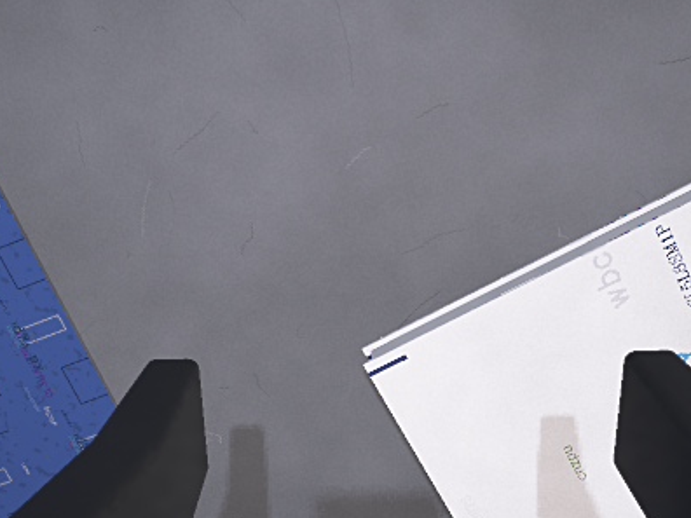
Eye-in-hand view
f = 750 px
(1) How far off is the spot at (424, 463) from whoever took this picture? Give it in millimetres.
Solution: It's about 214 mm away.
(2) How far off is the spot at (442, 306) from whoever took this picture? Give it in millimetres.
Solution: It's about 212 mm away.
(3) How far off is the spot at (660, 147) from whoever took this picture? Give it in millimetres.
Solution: It's about 200 mm away.
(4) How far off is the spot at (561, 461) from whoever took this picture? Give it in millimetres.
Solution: It's about 215 mm away.
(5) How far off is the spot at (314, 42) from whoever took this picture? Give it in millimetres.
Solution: It's about 191 mm away.
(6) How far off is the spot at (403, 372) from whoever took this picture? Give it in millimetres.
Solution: It's about 206 mm away.
